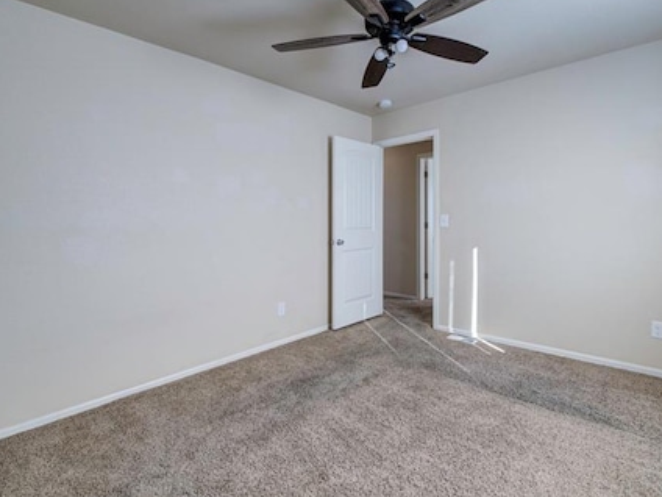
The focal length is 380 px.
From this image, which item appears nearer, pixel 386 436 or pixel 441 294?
pixel 386 436

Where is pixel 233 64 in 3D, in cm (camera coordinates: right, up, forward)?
(-76, 147, 298)

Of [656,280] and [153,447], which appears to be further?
[656,280]

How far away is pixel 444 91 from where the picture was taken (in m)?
3.47

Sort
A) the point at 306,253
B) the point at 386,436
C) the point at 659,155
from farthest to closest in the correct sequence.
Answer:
the point at 306,253 → the point at 659,155 → the point at 386,436

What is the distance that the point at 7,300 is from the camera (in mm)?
2248

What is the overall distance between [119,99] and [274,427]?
2.27 m

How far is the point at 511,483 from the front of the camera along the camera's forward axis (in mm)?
1682

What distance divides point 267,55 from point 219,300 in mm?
1932

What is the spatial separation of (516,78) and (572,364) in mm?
2415

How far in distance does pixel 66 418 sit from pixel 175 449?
0.85 meters

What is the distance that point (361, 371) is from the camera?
116 inches

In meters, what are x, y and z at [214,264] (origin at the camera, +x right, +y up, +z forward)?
(-0.90, -0.11, 3.11)

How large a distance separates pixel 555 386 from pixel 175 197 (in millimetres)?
2960

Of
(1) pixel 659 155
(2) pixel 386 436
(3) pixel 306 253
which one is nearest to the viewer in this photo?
(2) pixel 386 436

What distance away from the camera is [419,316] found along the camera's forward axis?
4462 mm

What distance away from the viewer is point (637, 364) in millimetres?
2700

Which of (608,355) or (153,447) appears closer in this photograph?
(153,447)

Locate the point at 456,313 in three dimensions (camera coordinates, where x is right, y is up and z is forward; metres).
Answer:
(1.26, -0.63, 3.75)

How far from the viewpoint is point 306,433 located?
2.15m

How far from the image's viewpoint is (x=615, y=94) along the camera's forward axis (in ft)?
8.60

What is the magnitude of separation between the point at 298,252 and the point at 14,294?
81.4 inches

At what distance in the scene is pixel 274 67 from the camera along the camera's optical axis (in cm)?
300
